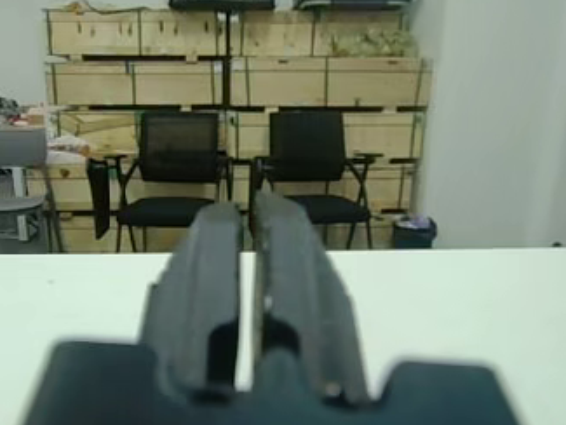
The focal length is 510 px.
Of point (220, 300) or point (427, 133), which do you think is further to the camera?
point (427, 133)

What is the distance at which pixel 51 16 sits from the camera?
117.63 inches

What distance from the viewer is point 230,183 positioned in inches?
118.12

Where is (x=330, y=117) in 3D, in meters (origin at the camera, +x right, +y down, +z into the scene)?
(0.241, -0.491, 2.756)

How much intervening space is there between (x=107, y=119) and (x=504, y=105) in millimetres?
2164

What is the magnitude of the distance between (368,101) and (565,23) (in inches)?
37.89

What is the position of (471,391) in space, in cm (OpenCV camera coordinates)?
(2.2, 2.1, 6.2)

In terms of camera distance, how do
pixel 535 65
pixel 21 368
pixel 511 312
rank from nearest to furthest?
pixel 21 368 → pixel 511 312 → pixel 535 65

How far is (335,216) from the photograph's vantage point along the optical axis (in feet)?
8.04

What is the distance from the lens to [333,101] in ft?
9.77

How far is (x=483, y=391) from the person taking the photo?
6.2 centimetres

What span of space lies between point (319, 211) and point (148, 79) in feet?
4.40

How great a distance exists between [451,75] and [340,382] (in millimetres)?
2904

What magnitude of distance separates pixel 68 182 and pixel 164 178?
1.894 feet

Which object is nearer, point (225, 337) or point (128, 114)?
point (225, 337)

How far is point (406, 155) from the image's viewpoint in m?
3.00

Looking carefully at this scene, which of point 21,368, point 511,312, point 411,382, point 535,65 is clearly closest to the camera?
point 411,382

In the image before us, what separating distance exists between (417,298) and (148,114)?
8.541 ft

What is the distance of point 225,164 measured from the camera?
2.92m

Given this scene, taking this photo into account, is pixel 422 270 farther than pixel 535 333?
Yes

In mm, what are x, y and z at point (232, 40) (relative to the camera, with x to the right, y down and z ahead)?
(-295, -983, 3037)

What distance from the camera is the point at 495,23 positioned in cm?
265.8

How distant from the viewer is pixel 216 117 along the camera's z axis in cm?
289.2
